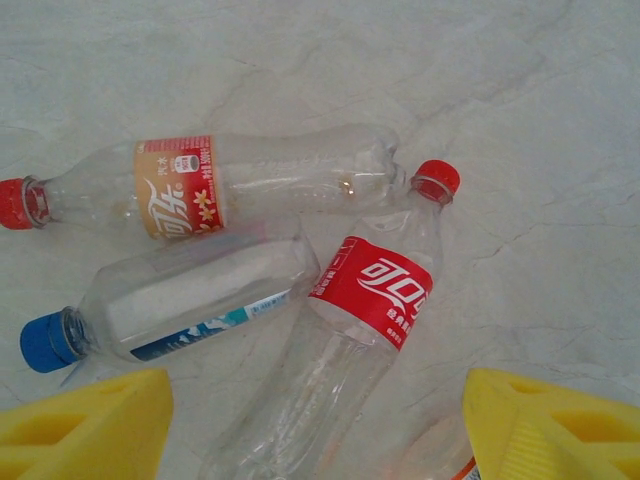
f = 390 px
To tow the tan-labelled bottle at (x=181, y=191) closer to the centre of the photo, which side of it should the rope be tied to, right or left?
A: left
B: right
B: right
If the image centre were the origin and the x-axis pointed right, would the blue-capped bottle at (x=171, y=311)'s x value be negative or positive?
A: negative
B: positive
A: negative
